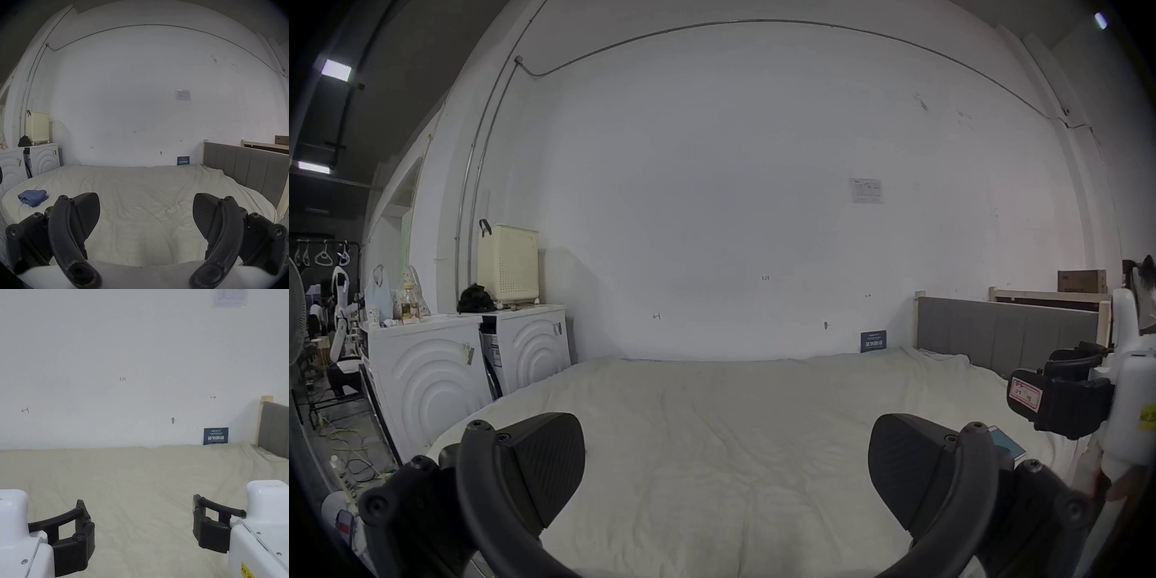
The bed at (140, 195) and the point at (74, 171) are 92 cm apart.
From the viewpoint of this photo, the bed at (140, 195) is 66 cm away.
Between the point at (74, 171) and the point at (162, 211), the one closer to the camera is the point at (162, 211).
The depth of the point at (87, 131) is 143 cm.
